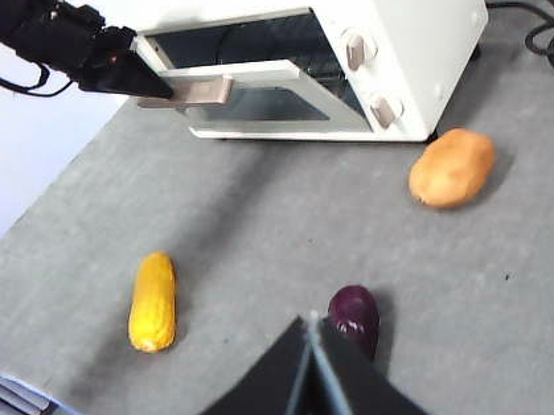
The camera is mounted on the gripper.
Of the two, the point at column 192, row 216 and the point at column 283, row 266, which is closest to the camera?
The point at column 283, row 266.

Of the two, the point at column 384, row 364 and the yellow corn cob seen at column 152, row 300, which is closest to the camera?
The point at column 384, row 364.

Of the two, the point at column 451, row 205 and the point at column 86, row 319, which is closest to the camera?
The point at column 451, row 205.

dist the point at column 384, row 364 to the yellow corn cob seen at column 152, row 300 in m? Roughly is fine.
About 0.26 m.

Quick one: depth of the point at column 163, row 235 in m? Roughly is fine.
About 0.77 m.

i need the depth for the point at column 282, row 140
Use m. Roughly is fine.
About 0.78 m.

